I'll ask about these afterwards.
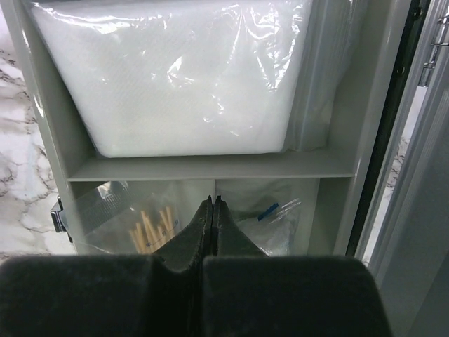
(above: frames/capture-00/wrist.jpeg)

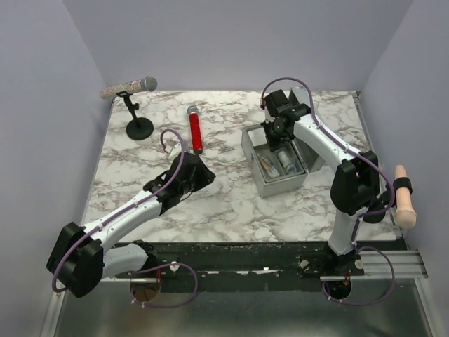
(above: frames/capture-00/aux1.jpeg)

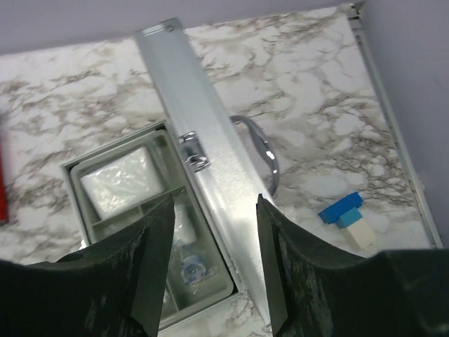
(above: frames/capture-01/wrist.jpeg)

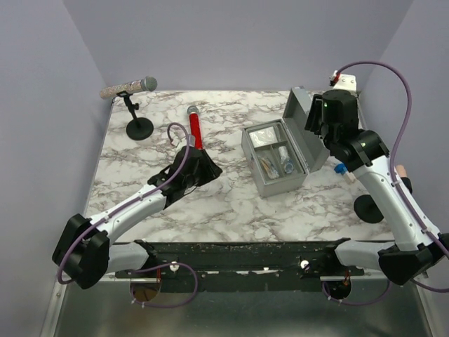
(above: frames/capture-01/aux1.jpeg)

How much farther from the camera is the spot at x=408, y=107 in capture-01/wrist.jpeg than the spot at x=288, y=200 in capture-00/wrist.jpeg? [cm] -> 32.7
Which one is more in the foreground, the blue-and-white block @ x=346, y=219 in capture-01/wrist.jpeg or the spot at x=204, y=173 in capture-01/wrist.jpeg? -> spot at x=204, y=173 in capture-01/wrist.jpeg
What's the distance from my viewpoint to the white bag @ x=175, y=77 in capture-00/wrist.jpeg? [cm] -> 11.5
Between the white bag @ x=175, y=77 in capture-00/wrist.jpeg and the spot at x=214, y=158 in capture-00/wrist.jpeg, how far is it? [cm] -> 4.6
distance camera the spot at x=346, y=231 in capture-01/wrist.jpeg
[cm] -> 43.1
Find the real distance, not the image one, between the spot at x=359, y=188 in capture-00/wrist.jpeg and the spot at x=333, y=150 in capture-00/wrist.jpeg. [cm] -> 2.8
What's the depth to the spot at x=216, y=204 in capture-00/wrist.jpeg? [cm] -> 13.6
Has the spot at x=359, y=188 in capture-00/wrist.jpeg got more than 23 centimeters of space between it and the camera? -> No.
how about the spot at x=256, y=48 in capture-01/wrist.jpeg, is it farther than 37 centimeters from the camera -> Yes.
